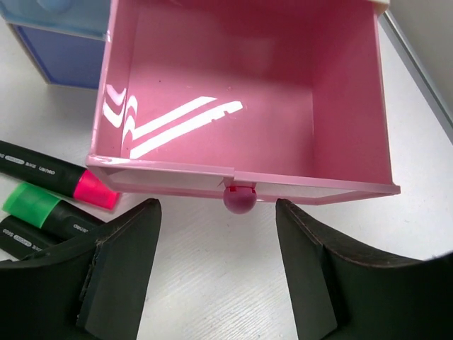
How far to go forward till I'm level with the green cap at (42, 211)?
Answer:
3.2 cm
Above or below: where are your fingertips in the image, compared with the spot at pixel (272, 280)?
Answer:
above
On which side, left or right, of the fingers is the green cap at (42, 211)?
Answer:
left
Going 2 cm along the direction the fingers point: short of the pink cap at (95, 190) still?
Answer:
yes
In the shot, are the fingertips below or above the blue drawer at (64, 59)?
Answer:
below
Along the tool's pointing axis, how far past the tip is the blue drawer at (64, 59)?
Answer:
12.1 cm
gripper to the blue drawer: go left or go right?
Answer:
left
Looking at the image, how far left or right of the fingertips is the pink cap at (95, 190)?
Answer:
left: 10.5 cm
